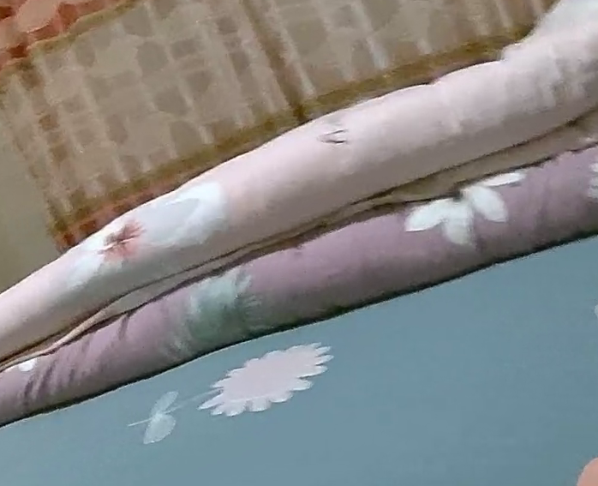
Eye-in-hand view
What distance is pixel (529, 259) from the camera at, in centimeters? approximately 67.2 cm
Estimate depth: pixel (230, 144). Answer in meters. approximately 2.338 m
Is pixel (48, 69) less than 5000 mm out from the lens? yes
